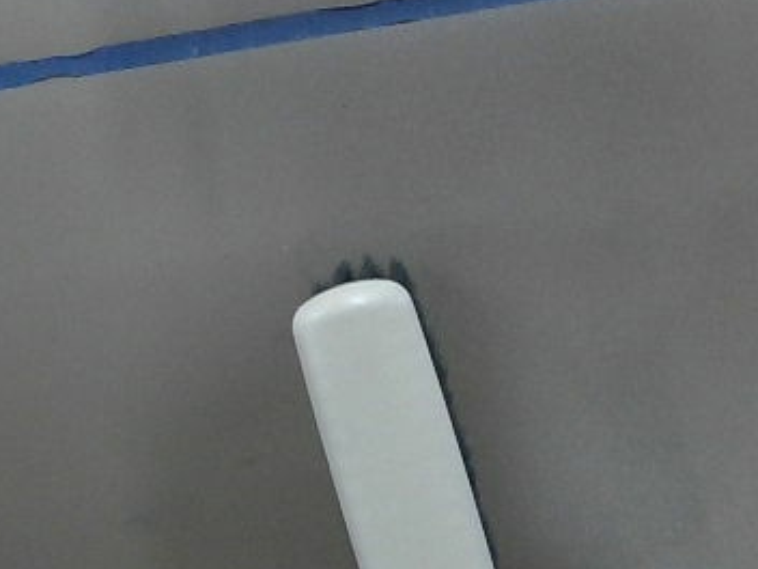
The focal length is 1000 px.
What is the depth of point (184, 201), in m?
0.368
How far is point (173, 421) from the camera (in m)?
0.367
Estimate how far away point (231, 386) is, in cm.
36.4
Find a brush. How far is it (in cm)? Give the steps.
Location: (403, 520)
Endpoints: (342, 512), (472, 475)
Size in the image = √((472 - 342)² + (512 - 475)²) = 135 px
Physical size ≈ 4.1 cm
Depth = focal length · physical size / size in the image = 1000 · 4.1 / 135 = 30.4 cm
